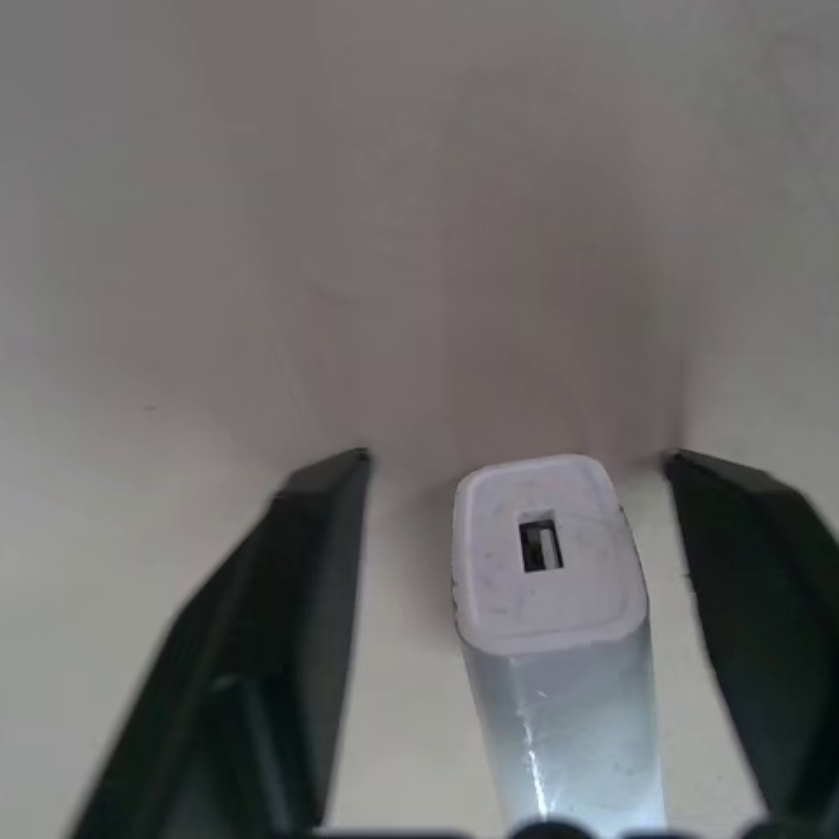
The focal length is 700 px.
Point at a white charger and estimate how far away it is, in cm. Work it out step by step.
Pixel: (546, 567)
Opposite edges: (466, 655), (649, 640)
Span in the image = sqrt((649 - 466)^2 + (655 - 640)^2) = 184 px
Real span: about 2.2 cm
Depth = focal length * real span / span in the image = 700 * 2.2 / 184 = 8.4 cm
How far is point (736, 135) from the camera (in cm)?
8.3
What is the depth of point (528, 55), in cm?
7.8
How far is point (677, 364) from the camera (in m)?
0.10
